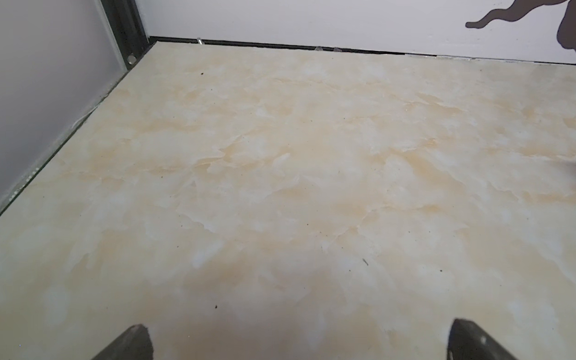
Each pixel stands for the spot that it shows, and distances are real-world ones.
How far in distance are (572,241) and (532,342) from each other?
86 millimetres

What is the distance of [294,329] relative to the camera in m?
0.175

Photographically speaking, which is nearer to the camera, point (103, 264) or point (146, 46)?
point (103, 264)

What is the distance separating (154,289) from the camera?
0.190 m

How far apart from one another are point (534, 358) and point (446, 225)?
0.082 m

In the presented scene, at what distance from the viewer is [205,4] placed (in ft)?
1.344

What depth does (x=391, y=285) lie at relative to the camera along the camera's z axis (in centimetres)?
19.1

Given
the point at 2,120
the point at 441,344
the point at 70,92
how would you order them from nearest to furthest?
the point at 441,344 → the point at 2,120 → the point at 70,92

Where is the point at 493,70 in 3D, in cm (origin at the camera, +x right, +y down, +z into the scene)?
(25.0, -12.5, 36.3)

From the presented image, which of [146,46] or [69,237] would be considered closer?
[69,237]

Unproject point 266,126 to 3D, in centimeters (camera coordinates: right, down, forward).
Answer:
(-1.9, -4.8, 29.0)

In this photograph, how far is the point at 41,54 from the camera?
1.024 feet

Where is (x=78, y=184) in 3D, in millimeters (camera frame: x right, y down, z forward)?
(-160, 3, 243)

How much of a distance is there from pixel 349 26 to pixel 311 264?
1.070 ft

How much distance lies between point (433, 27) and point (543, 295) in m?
0.329

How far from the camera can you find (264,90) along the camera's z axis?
331mm

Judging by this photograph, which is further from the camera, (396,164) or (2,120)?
(2,120)

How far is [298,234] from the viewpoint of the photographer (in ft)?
0.702

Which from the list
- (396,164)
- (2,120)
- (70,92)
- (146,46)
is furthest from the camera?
(146,46)

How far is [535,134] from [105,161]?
1.271 ft

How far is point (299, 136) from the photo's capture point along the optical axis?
0.281 m

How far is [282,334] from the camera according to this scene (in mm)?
173

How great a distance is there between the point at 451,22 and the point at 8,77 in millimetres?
487
